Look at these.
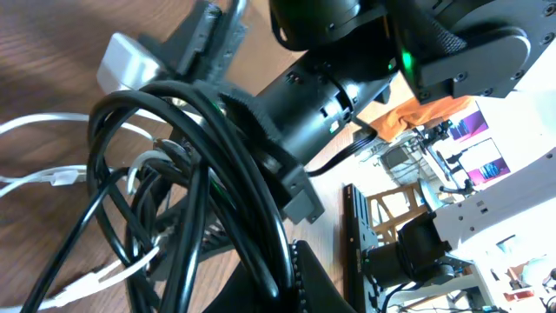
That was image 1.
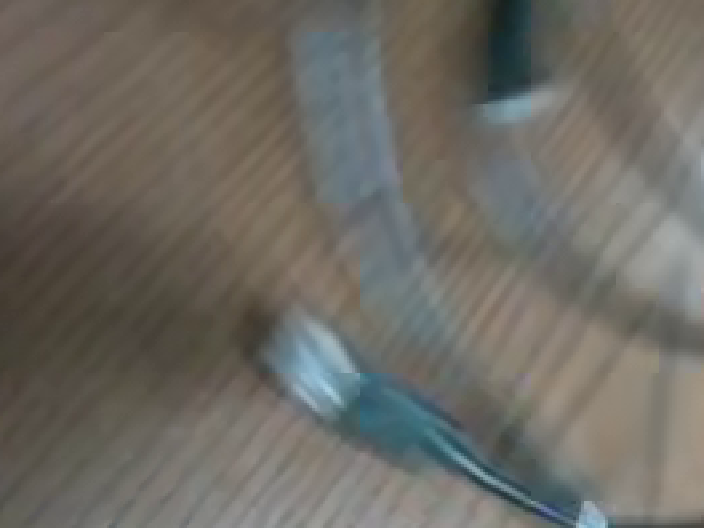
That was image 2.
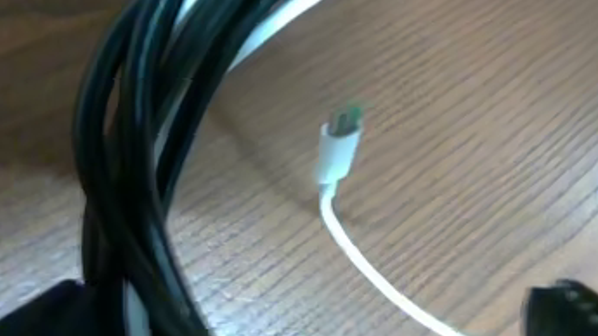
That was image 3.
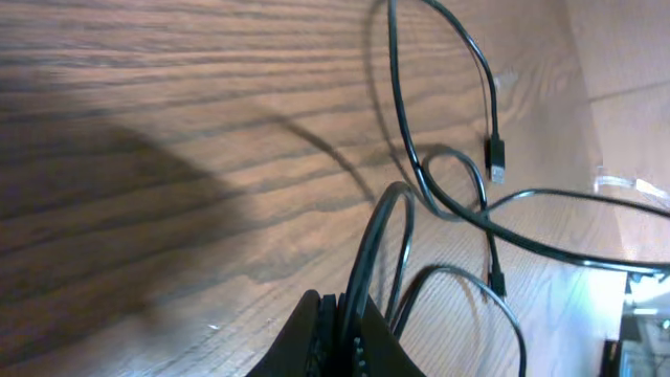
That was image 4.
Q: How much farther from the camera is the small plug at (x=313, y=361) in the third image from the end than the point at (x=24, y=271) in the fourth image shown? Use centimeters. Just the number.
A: 10.3
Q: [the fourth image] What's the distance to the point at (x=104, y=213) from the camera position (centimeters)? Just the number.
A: 9.8
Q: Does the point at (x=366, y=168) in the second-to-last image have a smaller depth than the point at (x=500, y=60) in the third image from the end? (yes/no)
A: Yes.
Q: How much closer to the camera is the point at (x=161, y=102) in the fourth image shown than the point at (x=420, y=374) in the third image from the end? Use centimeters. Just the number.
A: 8.7
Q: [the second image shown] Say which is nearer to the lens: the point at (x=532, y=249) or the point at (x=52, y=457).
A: point at (x=52, y=457)
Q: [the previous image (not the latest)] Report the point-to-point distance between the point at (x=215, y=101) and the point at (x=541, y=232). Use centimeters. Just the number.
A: 15.7
